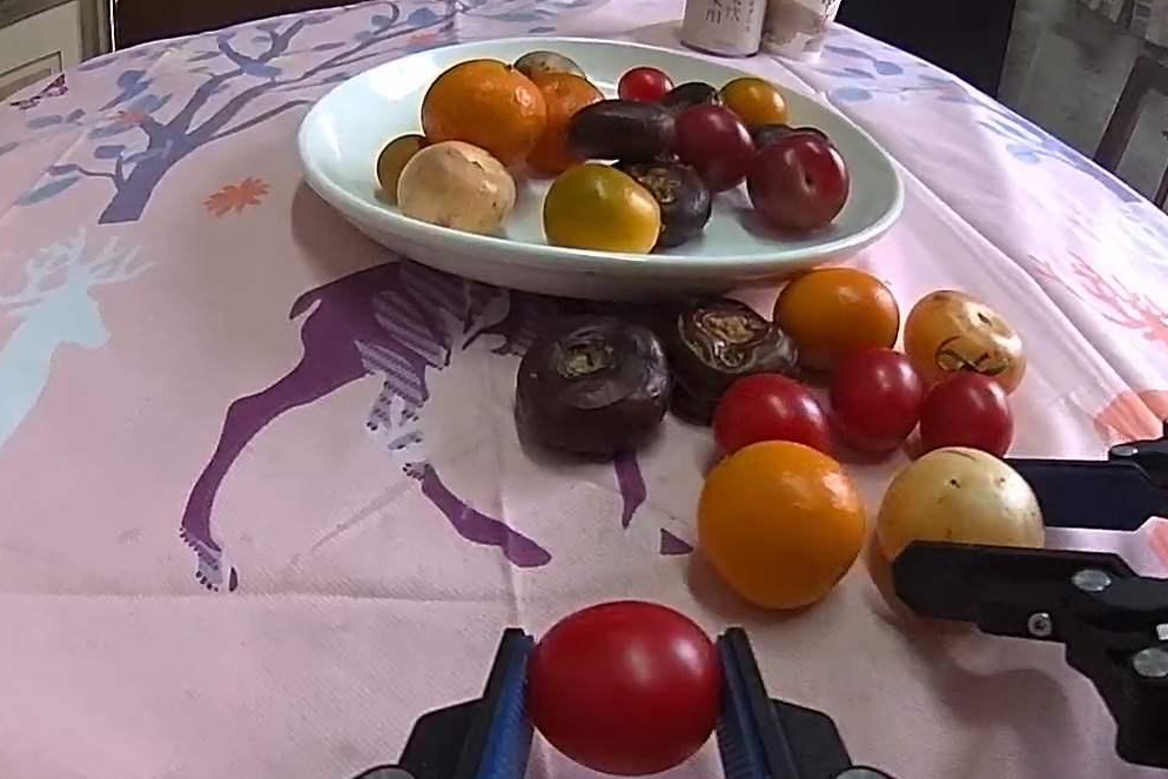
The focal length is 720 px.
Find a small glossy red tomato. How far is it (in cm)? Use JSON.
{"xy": [765, 408], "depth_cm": 17.6}
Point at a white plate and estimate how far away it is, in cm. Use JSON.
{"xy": [348, 127], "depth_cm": 27.5}
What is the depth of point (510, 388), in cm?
20.8
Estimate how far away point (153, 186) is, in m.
0.284
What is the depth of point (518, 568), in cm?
16.6
